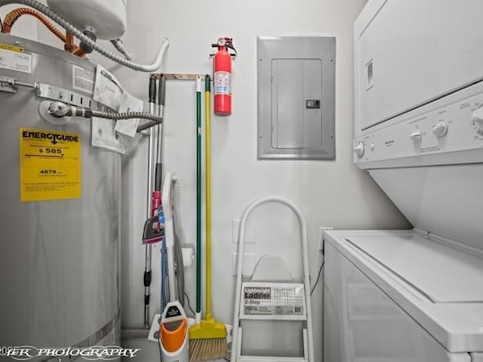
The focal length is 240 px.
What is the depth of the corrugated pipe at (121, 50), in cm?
105.3
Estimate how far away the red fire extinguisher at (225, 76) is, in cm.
119.9
